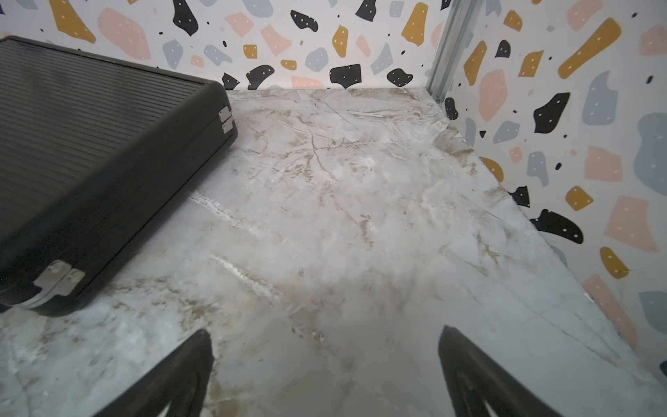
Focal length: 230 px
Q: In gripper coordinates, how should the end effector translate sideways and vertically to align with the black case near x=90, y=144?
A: The gripper should go 17.2cm to the left and 5.0cm up.
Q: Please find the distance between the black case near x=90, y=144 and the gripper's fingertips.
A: 20.8cm from the fingertips.
